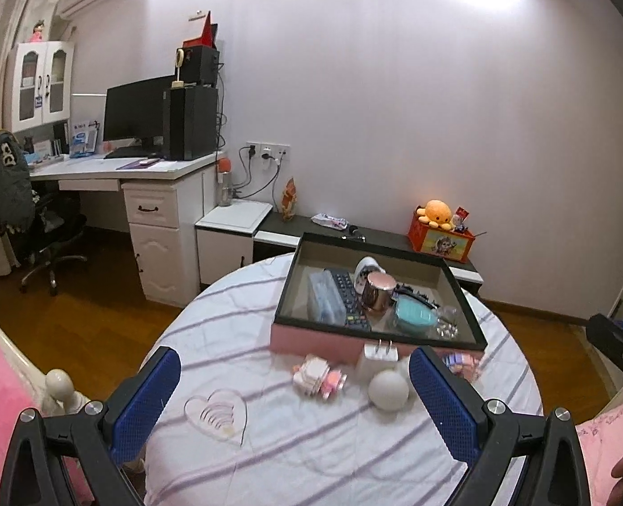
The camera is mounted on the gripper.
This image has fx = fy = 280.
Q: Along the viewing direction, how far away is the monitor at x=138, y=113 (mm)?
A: 1200
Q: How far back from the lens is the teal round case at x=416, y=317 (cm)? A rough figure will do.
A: 36
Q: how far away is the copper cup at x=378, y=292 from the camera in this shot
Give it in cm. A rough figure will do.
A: 39
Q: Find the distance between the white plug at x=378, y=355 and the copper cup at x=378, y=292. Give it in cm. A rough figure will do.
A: 12
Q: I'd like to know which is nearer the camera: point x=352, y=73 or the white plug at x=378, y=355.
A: white plug at x=378, y=355
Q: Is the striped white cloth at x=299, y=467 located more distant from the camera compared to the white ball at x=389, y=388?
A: No.
